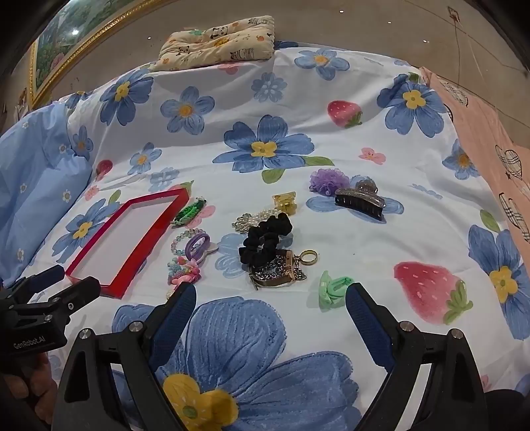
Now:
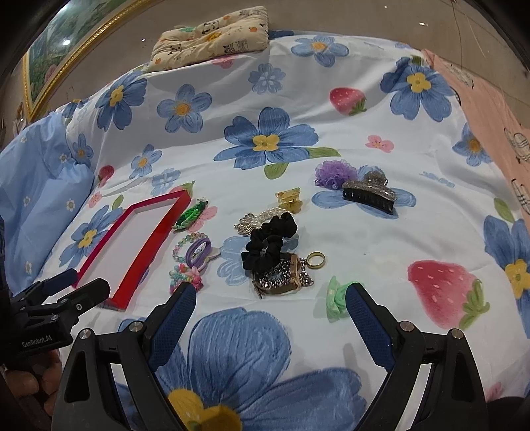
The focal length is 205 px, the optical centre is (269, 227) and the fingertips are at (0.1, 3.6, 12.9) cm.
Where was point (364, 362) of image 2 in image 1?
[354, 347]
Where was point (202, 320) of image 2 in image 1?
[201, 307]
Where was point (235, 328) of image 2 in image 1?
[233, 314]
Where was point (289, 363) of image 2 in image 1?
[284, 347]
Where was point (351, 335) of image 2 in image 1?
[342, 323]
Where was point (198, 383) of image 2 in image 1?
[195, 368]
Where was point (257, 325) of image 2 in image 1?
[254, 312]
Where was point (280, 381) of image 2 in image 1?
[276, 364]
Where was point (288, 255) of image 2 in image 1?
[284, 251]
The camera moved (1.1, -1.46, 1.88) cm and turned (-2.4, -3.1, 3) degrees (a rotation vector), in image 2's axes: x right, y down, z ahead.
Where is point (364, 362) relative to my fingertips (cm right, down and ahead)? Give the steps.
Match in image 1: (354, 347)
Lens distortion: too large to triangulate
Depth by eye ≈ 12.8 cm
Right of the camera ≈ 7.8 cm
Down from the camera ≈ 11.1 cm
Offset = (right, down, depth) − fingertips = (7.8, 11.1, 12.8) − (0.1, 3.6, 12.9) = (7.7, 7.5, -0.1) cm
Would closing now pinch that exact spot? no
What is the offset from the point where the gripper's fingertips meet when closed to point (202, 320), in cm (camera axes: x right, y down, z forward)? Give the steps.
Match in image 1: (201, 307)
Lens distortion: too large to triangulate
Depth by eye ≈ 17.7 cm
Right of the camera ≈ -6.5 cm
Down from the camera ≈ 9.1 cm
Offset = (right, down, depth) − fingertips = (-6.5, 9.1, 17.7) − (0.1, 3.6, 12.9) = (-6.6, 5.5, 4.8) cm
Would closing now pinch that exact spot? no
